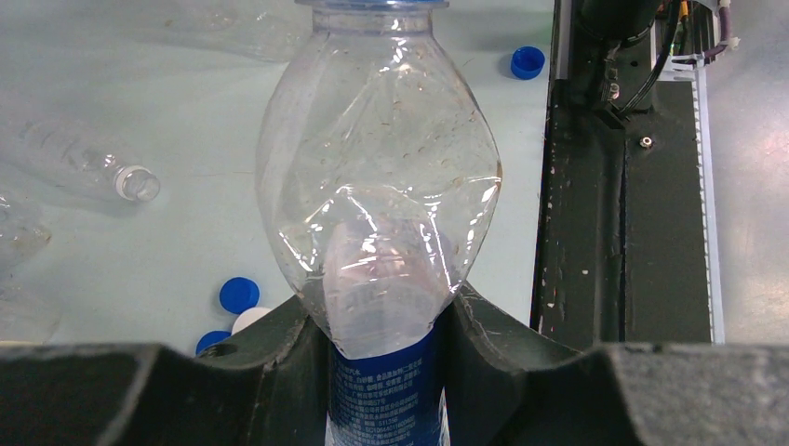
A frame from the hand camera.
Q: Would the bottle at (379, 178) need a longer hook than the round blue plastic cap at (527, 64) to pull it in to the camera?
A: no
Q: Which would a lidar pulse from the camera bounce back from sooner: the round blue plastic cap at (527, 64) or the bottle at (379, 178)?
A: the bottle
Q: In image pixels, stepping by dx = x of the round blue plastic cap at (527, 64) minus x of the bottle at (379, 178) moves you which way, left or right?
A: right
